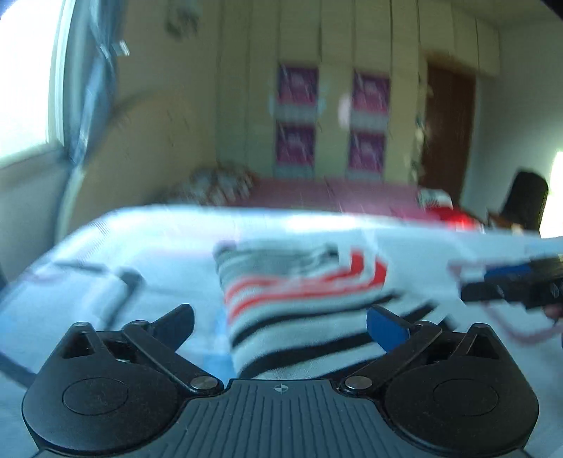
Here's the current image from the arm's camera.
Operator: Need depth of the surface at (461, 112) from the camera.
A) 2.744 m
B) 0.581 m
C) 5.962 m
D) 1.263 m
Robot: A)
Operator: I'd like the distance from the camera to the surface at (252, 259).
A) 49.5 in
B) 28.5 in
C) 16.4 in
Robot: C)
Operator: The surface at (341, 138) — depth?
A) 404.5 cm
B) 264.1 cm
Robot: B)
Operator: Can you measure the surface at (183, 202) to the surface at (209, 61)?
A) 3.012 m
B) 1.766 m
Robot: B)
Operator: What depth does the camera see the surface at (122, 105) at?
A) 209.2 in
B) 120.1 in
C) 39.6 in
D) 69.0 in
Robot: C)
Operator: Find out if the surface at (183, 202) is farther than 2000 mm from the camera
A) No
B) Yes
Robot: A)
